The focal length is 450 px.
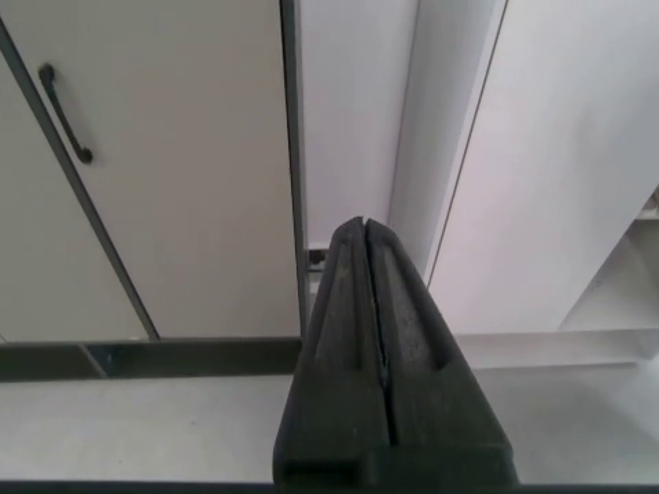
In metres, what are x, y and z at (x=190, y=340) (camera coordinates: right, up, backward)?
(-0.226, -0.153, -0.721)

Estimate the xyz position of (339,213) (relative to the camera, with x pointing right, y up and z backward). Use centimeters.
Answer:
(1.9, 6.4, -88.8)

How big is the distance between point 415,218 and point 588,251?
9.26 inches

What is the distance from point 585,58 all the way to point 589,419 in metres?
0.659

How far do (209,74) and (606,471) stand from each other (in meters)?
0.843

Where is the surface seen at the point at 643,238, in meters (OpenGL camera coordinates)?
(0.586, 0.016, -0.838)

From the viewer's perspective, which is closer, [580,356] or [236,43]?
[236,43]

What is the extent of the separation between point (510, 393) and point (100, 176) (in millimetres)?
760

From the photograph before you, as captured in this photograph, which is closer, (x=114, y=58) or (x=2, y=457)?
(x=114, y=58)

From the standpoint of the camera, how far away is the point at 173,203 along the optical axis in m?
0.511

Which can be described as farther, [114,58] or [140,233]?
[140,233]

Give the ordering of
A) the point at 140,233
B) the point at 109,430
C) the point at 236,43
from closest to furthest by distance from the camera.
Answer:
the point at 236,43 → the point at 140,233 → the point at 109,430

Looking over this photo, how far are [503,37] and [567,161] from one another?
174mm

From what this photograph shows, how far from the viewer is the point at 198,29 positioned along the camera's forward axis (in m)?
0.377

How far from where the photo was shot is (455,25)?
46.6 cm

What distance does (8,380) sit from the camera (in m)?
0.807

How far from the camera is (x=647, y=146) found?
0.483 meters

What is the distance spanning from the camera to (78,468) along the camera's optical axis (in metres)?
0.716

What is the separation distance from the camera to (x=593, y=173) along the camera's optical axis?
506 mm

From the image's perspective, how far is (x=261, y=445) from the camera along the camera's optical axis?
748mm

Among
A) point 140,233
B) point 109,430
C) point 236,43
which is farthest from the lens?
point 109,430

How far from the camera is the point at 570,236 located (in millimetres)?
578

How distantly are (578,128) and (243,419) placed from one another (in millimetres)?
665
